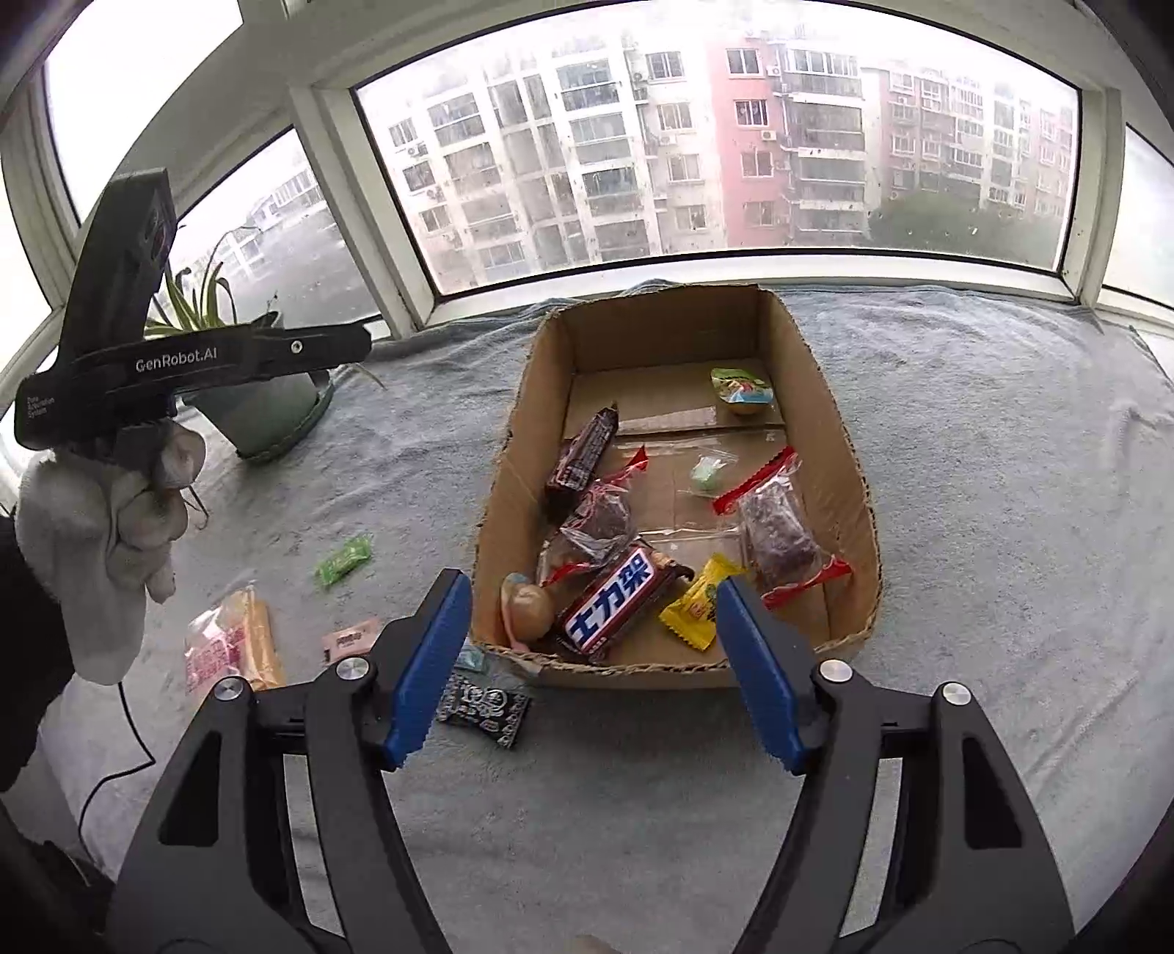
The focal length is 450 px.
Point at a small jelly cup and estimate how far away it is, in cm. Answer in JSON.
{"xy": [739, 387], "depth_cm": 27.8}
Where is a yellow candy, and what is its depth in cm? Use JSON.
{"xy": [695, 602], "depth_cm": 20.4}
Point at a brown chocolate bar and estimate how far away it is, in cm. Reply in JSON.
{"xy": [621, 598], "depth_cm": 20.6}
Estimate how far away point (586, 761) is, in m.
0.180
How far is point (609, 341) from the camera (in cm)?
34.5
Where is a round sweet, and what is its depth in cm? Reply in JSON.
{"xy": [525, 608], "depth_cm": 20.1}
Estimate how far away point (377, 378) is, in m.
0.455
